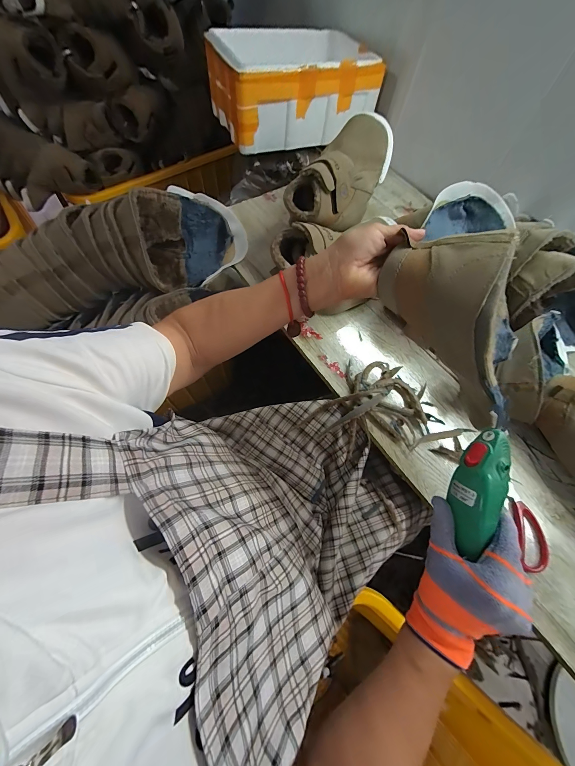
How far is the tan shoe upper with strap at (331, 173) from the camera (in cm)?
56.7
